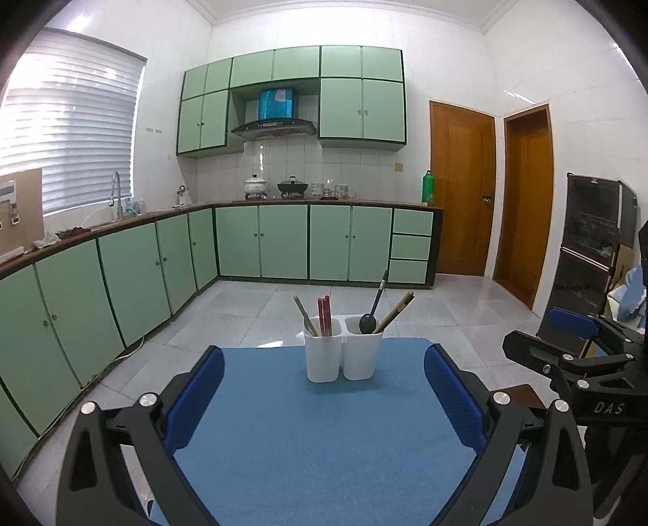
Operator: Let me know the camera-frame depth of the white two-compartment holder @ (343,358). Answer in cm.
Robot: Along the camera's viewing axis, the white two-compartment holder @ (343,358) is 46.7 centimetres out.
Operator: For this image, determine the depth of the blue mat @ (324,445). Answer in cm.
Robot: The blue mat @ (324,445) appears at a camera distance of 32.8 centimetres.
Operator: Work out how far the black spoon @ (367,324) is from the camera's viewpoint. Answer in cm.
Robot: The depth of the black spoon @ (367,324) is 48.8 centimetres.
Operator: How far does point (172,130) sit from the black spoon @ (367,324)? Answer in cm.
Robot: distance from the black spoon @ (367,324) to point (172,130) is roughly 264.9 centimetres
